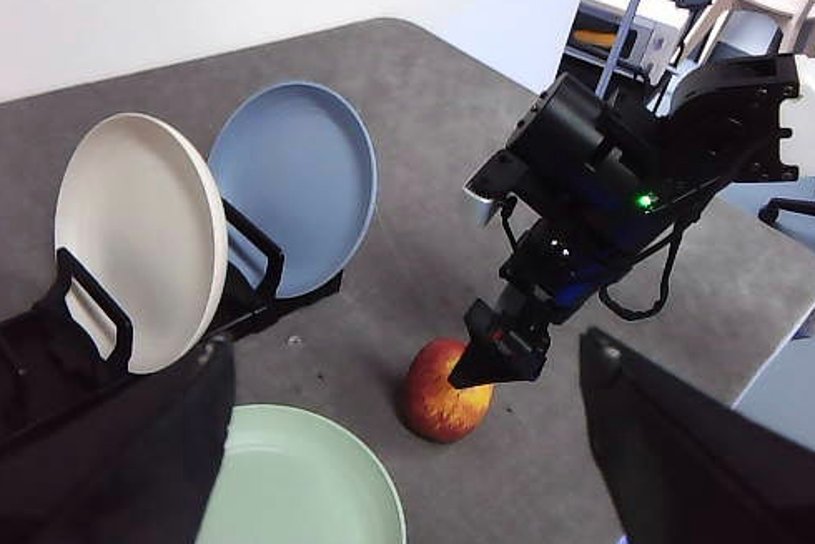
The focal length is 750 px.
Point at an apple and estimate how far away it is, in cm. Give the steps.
Pixel: (441, 411)
Opposite edges: (416, 354), (467, 432)
Apparent size = sqrt((467 - 416)**2 + (432 - 354)**2) = 93 px
Physical size ~ 7.3 cm
Distance = focal length * physical size / apparent size = 750 * 7.3 / 93 = 58.9 cm
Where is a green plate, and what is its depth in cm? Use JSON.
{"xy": [301, 526], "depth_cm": 53.4}
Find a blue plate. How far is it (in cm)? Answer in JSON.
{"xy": [293, 162], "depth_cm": 70.6}
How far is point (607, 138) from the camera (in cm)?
44.9
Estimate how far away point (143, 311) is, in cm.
60.7
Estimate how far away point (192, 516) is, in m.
0.11
